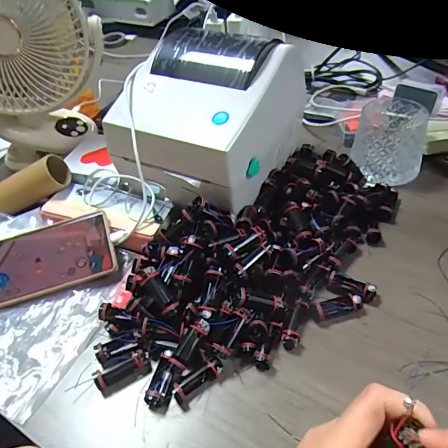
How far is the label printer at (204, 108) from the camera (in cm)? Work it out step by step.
Endpoints: (103, 120), (302, 120)
Physical size ≈ 23.7 cm
Apparent size = 302 − 103 = 199 px
Focal length ≈ 420 px
Depth = focal length × physical size / apparent size = 420 × 23.7 / 199 = 50.0 cm
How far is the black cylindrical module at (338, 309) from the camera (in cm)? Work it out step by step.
Endpoints: (313, 312), (362, 300)
Physical size ≈ 4.9 cm
Apparent size = √((362 − 313)² + (312 − 300)²) = 50 px
Depth = focal length × physical size / apparent size = 420 × 4.9 / 50 = 41.2 cm
